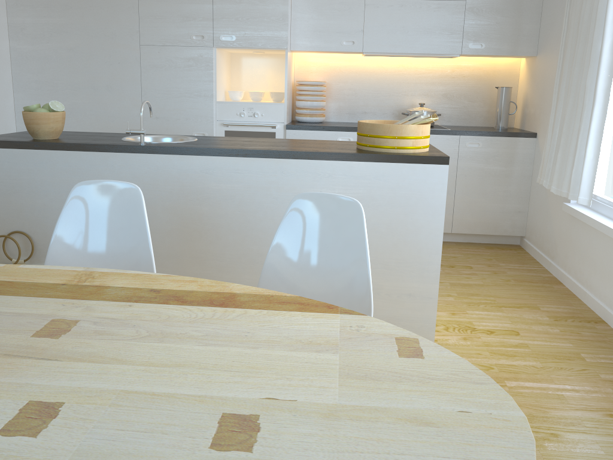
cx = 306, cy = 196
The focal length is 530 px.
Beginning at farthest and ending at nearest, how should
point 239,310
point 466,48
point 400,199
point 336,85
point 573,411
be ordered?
point 336,85 → point 466,48 → point 400,199 → point 573,411 → point 239,310

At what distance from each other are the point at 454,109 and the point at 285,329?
13.2ft

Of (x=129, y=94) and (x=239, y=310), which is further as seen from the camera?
(x=129, y=94)

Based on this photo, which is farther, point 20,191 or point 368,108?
point 368,108

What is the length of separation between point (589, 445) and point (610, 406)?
0.33 metres

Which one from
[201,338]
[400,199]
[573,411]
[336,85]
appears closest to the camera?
[201,338]

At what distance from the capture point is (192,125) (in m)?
4.38

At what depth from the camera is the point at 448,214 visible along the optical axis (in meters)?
4.38

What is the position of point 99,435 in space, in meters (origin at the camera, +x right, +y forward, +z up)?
(-0.31, 0.80, -0.36)

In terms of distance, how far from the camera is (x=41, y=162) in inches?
105

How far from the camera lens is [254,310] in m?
1.27

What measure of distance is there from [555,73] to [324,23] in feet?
5.96

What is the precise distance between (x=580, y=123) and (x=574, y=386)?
5.29 feet

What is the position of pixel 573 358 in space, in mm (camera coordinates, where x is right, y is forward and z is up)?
(1298, 2572, -786)

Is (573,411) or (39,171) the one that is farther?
(39,171)

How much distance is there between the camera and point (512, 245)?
4440 millimetres

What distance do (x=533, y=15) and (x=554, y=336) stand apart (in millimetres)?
2649

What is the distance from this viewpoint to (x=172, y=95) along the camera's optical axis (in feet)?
14.3

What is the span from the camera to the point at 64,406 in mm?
872

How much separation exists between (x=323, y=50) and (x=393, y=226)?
7.43 ft

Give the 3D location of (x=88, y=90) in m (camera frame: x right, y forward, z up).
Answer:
(-1.81, 4.39, 0.88)

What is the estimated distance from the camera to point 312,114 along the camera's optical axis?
4633 mm

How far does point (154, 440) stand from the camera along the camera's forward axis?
79 centimetres
